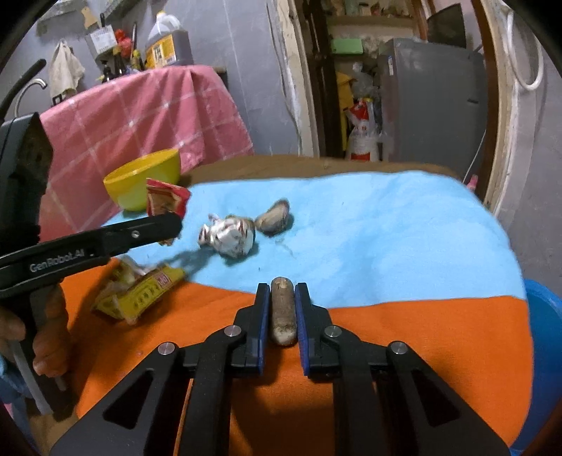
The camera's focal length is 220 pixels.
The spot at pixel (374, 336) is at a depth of 8.8 centimeters.
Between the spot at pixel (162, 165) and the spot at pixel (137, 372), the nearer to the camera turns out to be the spot at pixel (137, 372).
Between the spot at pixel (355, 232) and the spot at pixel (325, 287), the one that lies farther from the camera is the spot at pixel (355, 232).
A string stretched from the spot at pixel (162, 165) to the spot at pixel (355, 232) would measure 26.3 centimeters.
